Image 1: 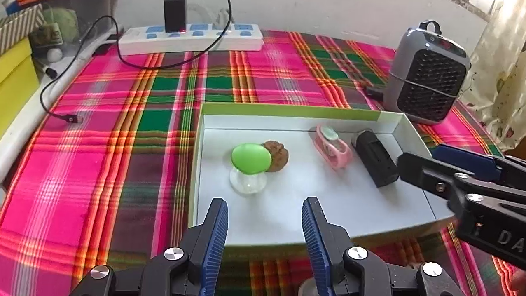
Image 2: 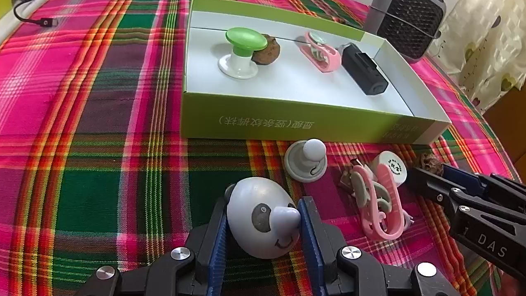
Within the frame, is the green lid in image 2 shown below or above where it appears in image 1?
Above
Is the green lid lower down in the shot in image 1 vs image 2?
Yes
